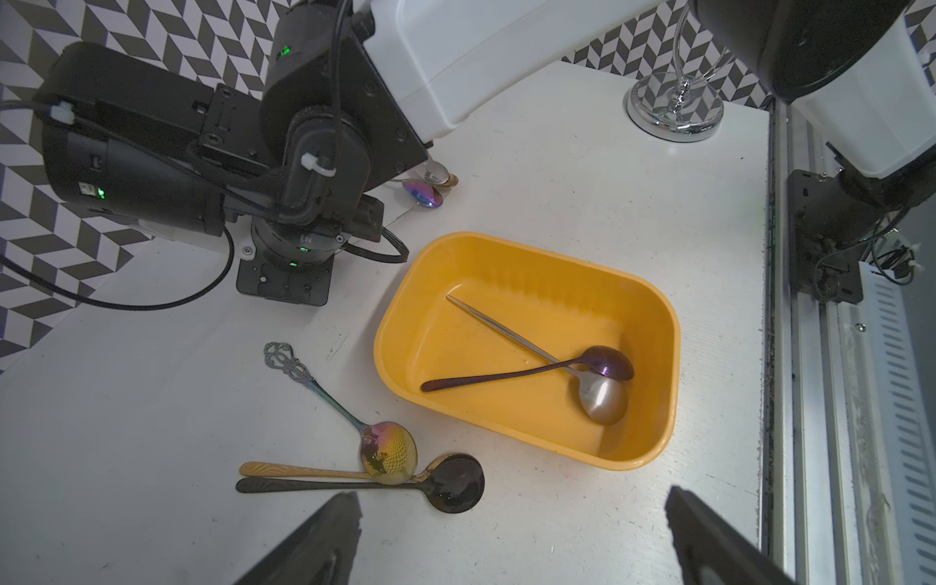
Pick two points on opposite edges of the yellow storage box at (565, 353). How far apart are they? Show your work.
Real span ~ 24.1 cm
Opposite edges: (394, 295), (678, 392)
Apparent span = sqrt((678 - 394)**2 + (392 - 295)**2) = 300 px
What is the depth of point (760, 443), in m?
0.298
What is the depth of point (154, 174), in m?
0.168
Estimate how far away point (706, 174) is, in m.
0.458
